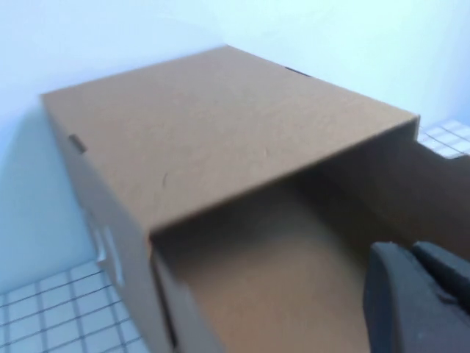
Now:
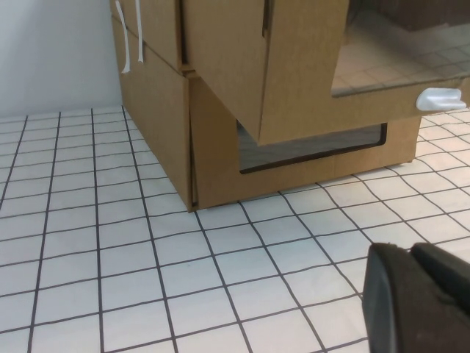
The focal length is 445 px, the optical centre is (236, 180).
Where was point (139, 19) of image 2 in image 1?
[114, 251]
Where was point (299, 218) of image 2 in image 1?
out of view
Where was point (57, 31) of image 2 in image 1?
[21, 216]
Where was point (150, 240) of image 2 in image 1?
out of view
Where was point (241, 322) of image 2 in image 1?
out of view
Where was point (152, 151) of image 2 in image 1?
[142, 341]
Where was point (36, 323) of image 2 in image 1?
out of view
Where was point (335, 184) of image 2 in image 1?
out of view
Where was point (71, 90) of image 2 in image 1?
[44, 260]
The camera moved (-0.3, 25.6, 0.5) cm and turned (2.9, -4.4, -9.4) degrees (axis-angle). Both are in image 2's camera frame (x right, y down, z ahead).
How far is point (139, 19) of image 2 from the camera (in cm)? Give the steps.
Same point in image 1: (114, 251)
Lens distortion: small
Corrected for the turn = (114, 251) rotated by (-2.9, 4.4, 9.4) degrees = (137, 255)
Parallax in y = 255 - 19 = 236 px
Pixels from centre = 255 - 180 = 75 px
Depth = (focal length * move down - pixels from centre * move ahead) / parallax = (445 * 25.6 - 75 * 0.5) / 236 = (11392 - 37.5) / 236 = 11354.5 / 236 = 48.1 cm
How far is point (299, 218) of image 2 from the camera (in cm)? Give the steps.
Same point in image 1: out of view, so can't triangulate
Depth by eye ~ 43.8 cm
